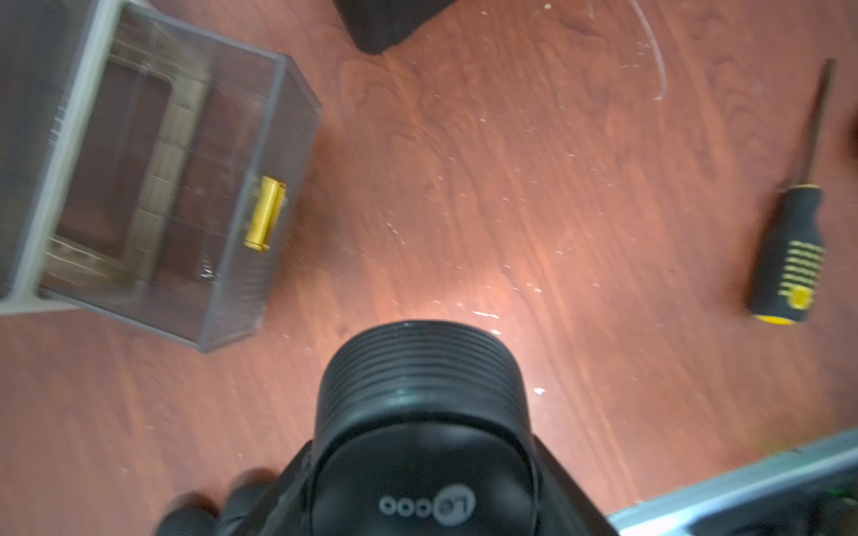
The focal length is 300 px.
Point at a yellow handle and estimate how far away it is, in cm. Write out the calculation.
Pixel: (272, 188)
Opposite edges: (256, 249), (276, 180)
Size in the image = sqrt((276 - 256)^2 + (249 - 180)^2) = 72 px
True size ≈ 4.9 cm
Distance = focal length * true size / size in the image = 300 * 4.9 / 72 = 20.4 cm
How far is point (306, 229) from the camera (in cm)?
26.7
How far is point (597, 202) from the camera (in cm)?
24.9
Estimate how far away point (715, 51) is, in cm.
24.4
